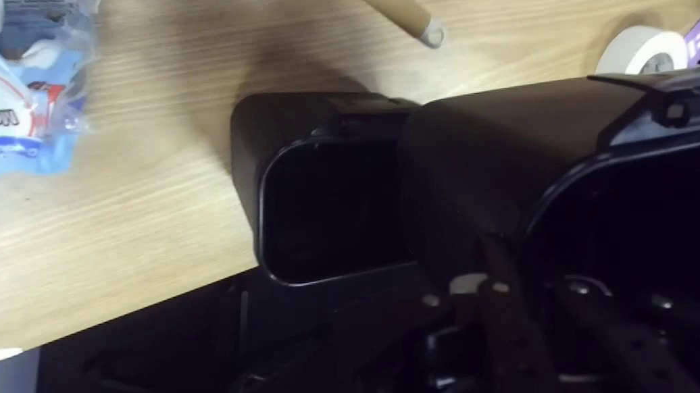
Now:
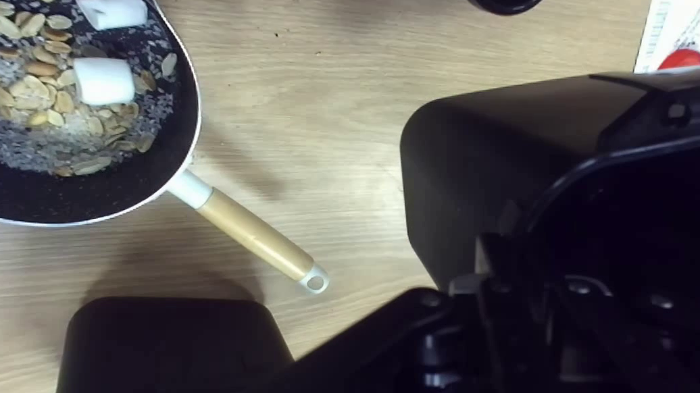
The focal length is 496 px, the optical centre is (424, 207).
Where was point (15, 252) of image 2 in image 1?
[172, 57]
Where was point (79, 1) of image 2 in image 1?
out of view
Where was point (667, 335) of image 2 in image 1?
on the gripper
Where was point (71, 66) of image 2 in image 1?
out of view
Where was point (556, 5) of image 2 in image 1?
out of view
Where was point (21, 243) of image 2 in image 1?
[175, 46]
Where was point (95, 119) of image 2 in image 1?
out of view
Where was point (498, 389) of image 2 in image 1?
on the gripper
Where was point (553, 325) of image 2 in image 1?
on the gripper
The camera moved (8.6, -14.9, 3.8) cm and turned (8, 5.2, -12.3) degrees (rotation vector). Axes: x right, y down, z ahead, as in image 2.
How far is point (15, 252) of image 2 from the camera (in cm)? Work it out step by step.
In image 1: (172, 57)
Lens distortion: small
Corrected for the turn = (172, 57) rotated by (-8, -5.2, 12.3) degrees = (156, 69)
Disparity in y = 69 - 252 = -183 px
Pixels from centre = 69 - 207 = -138 px
Depth = (focal length * move down - pixels from centre * move ahead) / disparity = (496 * (-14.9) - (-138) * 3.8) / (-183) = (-7390.4 - (-524.4)) / (-183) = -6866 / (-183) = 37.5 cm
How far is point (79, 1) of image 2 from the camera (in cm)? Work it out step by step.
In image 1: out of view, so can't triangulate
Estimated depth ~ 31.0 cm
